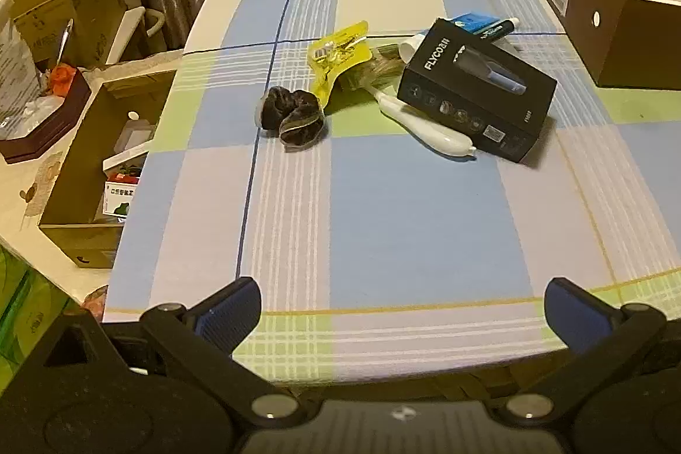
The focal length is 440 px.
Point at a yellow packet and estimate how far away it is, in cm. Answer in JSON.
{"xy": [341, 57], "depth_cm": 41.8}
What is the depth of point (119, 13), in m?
1.16
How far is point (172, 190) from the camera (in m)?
0.35
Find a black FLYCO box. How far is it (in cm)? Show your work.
Pixel: (477, 90)
Edges: (413, 54), (542, 129)
Size in pixels = sqrt((542 - 413)^2 + (129 - 54)^2) = 149 px
Physical size ≈ 12.5 cm
Distance from the camera = focal length * physical size / size in pixels = 440 * 12.5 / 149 = 36.9 cm
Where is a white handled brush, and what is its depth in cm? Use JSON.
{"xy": [427, 125], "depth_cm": 38.4}
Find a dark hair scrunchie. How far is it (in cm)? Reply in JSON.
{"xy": [293, 115], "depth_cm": 36.7}
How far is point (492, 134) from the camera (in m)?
0.36
